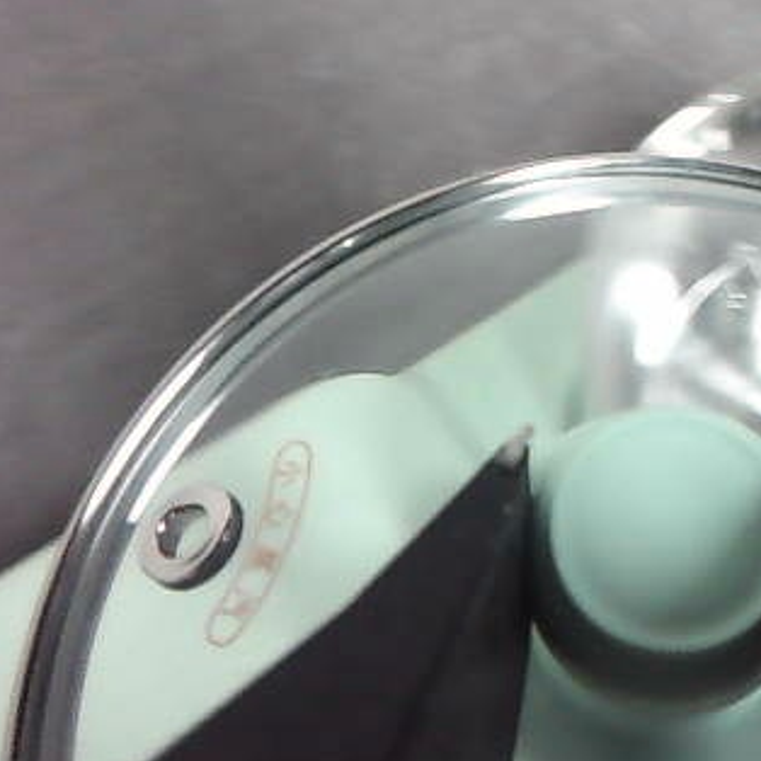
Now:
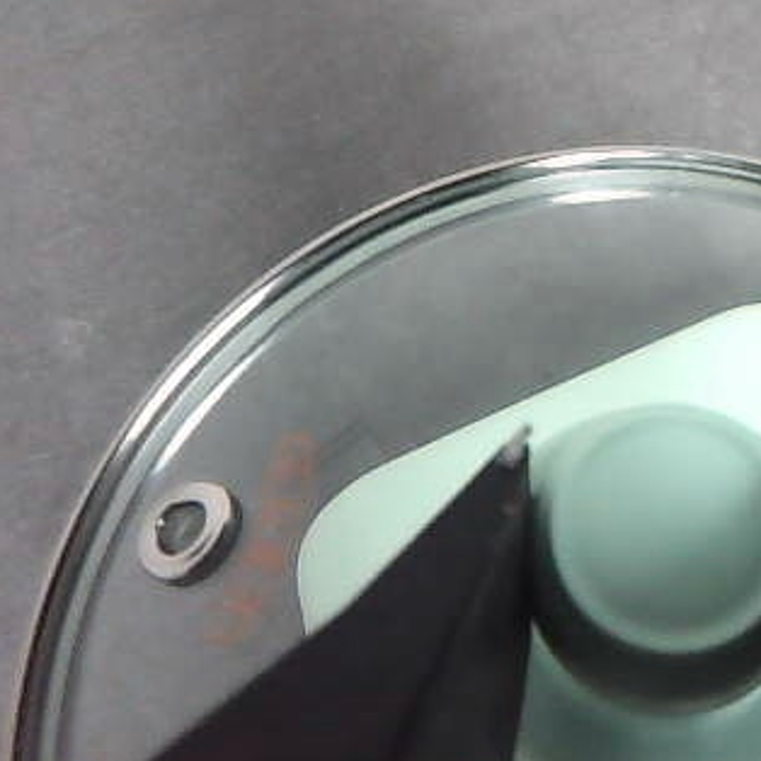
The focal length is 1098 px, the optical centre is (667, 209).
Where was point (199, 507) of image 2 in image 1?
moved
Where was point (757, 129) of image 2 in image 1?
[394, 178]
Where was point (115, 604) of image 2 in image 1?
moved
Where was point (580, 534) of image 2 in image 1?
moved
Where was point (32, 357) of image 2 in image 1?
out of view
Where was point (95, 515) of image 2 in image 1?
moved
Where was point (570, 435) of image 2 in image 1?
moved
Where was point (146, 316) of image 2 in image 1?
out of view
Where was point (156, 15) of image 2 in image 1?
out of view
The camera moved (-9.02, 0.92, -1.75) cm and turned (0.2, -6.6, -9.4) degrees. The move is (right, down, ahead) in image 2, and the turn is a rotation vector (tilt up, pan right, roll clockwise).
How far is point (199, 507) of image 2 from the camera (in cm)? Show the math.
In image 1: it moved, so can't triangulate
Depth by eye ≈ 17.0 cm
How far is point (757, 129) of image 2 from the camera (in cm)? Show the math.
In image 1: (394, 178)
Lens distortion: small
Corrected for the turn = (394, 178) rotated by (-0.2, 6.6, 9.4) degrees = (533, 149)
Shift in x = 533 - 757 = -224 px
Pixels from centre = 533 - 667 = -134 px
Depth = (focal length × move right - pixels from centre × move ahead) / shift = (1098 × (-9.02) - (-134) × (-1.75)) / (-224) = (-9903.96 - 234.5) / (-224) = -10138.46 / (-224) = 45.3 cm
